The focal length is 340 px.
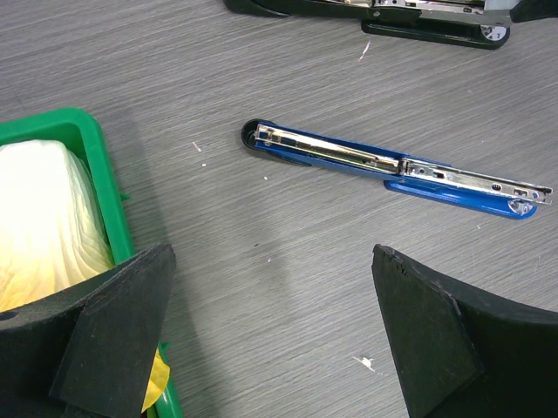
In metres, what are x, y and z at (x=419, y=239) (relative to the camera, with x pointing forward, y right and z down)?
(0.318, 0.130, 0.026)

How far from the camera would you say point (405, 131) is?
32.8cm

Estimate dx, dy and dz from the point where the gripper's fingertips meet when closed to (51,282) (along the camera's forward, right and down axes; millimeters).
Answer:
(53, -133, 25)

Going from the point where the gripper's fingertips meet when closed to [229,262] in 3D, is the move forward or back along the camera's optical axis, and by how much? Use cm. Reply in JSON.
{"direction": "forward", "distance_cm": 14.7}

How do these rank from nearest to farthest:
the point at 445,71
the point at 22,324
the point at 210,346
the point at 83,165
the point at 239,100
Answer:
the point at 22,324
the point at 83,165
the point at 210,346
the point at 239,100
the point at 445,71

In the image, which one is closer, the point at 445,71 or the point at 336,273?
the point at 336,273

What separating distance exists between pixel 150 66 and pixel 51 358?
295 mm

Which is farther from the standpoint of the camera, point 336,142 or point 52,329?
point 336,142

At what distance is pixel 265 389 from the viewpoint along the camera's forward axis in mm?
289

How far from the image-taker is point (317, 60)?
0.324 metres

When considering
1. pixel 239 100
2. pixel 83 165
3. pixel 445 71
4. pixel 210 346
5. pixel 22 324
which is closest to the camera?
pixel 22 324

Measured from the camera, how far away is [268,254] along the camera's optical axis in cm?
30.1

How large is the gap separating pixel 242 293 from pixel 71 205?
0.484 ft

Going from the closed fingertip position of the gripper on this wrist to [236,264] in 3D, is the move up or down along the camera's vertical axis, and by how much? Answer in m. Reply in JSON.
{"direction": "down", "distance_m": 0.028}

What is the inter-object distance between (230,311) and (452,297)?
0.763 feet

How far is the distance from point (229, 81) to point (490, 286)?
311 mm

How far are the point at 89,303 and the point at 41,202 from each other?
0.173 meters

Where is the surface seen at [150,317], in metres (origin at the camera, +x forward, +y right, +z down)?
(0.121, -0.046, 0.038)

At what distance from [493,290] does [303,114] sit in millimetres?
244

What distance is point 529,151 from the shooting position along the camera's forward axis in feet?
1.119

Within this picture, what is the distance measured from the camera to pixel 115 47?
0.995 ft

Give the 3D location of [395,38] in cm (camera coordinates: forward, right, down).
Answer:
(33.6, 11.4, -17.1)

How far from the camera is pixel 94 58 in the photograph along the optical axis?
0.300 meters

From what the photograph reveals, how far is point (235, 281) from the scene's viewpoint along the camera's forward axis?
0.295m

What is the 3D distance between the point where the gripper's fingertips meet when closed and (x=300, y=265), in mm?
158

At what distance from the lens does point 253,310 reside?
0.295m
